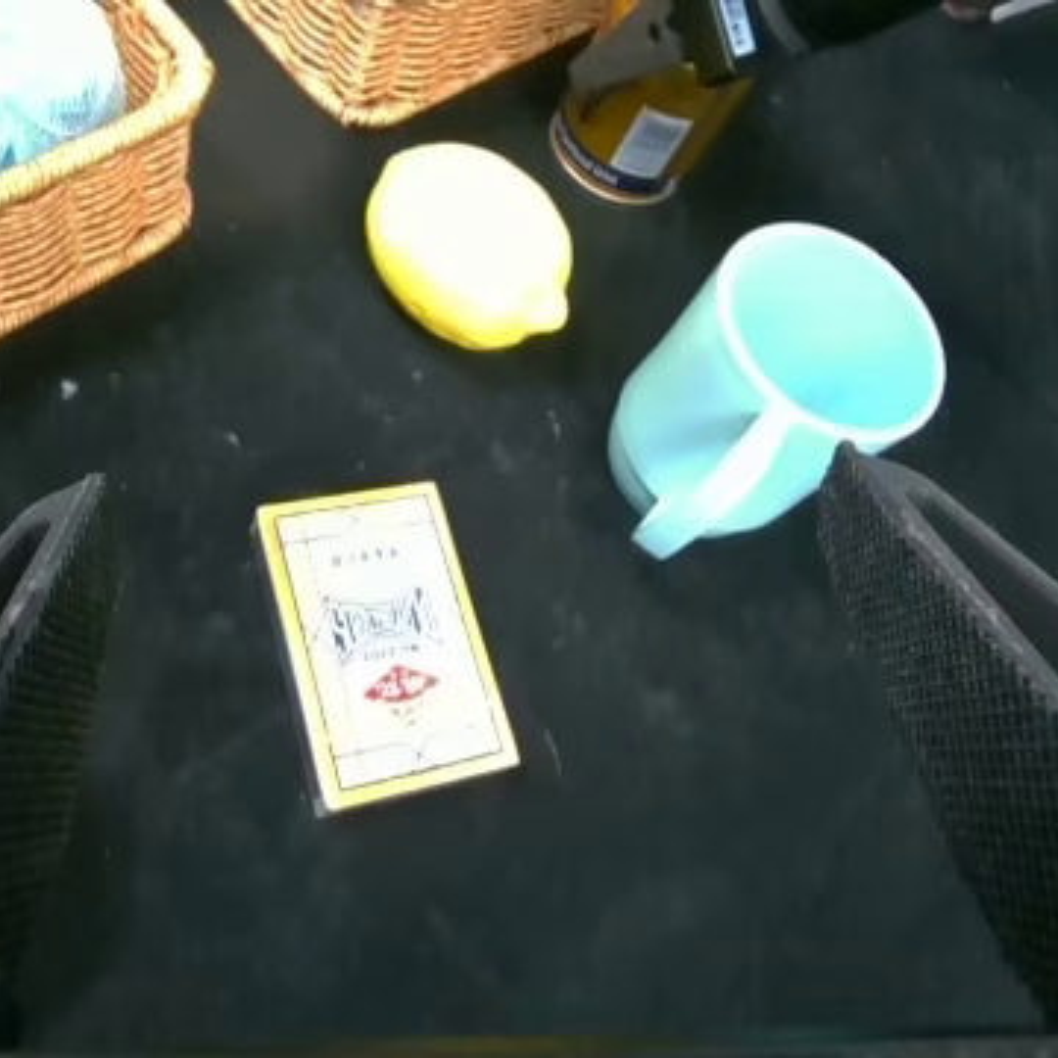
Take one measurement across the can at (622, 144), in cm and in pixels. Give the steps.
True size ≈ 7.2 cm
Opposite edges: (559, 160), (727, 118)
Size in the image = √((727 - 559)² + (160 - 118)²) = 173 px
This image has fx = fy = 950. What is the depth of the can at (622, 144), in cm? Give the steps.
Depth = focal length · true size / size in the image = 950 · 7.2 / 173 = 39.5 cm
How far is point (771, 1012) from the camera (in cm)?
28.8
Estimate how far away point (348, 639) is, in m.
0.293
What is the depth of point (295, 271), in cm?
36.9
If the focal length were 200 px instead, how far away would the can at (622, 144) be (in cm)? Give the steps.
Depth = focal length · true size / size in the image = 200 · 7.2 / 173 = 8.3 cm
